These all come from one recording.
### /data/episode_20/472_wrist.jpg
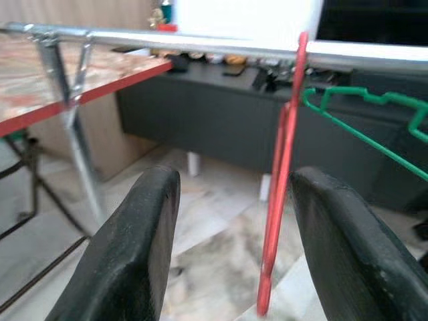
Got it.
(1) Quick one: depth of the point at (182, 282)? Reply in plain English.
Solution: I'd say 90.6 cm.
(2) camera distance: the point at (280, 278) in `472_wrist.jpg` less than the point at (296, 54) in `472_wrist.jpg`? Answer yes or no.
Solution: No.
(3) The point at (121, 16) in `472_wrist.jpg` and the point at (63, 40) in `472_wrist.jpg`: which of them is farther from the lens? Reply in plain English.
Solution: The point at (121, 16) in `472_wrist.jpg`, I'd say.
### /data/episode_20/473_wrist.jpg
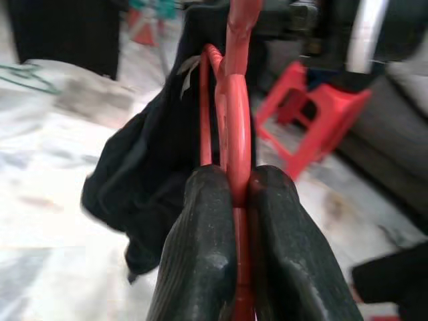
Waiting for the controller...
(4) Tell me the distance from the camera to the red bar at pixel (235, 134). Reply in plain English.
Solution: Roughly 9.0 cm.
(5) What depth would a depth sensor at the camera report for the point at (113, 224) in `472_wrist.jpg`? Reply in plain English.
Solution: Roughly 6.3 cm.
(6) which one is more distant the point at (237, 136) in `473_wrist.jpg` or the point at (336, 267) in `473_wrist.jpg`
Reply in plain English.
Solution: It's the point at (237, 136) in `473_wrist.jpg`.
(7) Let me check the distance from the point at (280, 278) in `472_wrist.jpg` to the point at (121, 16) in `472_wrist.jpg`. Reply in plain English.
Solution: It comes to 121.9 cm.
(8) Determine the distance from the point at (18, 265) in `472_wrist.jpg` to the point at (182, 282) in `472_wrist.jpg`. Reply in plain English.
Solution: approx 57.2 cm
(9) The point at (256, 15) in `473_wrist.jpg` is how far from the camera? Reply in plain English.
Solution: It's roughly 8.1 cm from the lens.
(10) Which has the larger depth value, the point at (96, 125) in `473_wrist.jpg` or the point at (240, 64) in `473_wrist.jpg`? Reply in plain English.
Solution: I'd go with the point at (96, 125) in `473_wrist.jpg`.
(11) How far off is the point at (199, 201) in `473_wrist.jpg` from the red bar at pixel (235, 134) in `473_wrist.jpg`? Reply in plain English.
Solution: approx 3.2 cm
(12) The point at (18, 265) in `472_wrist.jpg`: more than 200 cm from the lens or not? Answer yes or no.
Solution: No.
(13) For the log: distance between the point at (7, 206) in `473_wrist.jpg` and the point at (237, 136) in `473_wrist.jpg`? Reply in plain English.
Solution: Roughly 96.1 cm.
